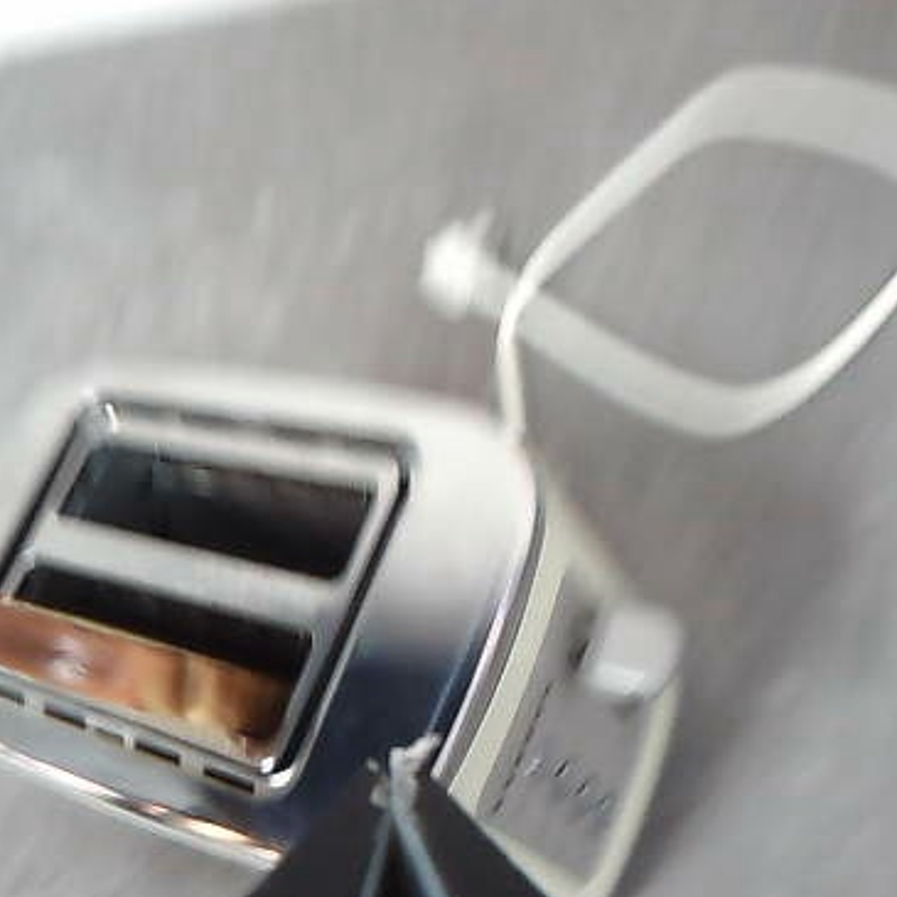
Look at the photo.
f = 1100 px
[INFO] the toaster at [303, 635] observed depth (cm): 34.2
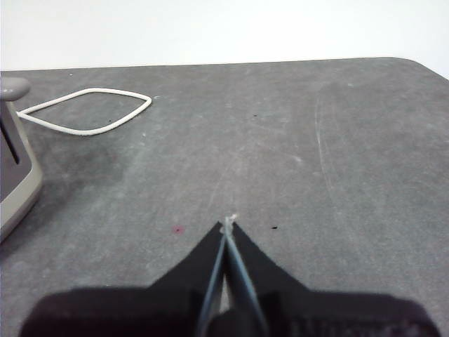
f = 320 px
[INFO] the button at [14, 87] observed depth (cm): 24.2
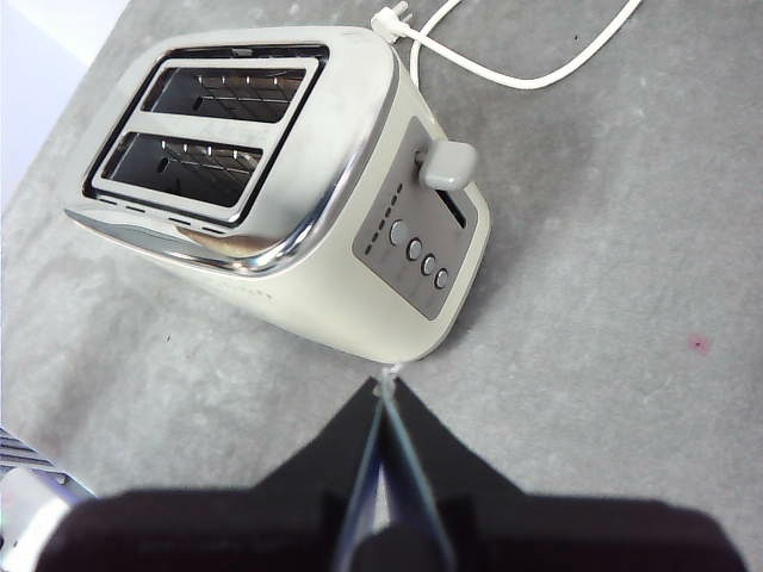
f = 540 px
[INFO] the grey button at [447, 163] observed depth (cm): 28.7
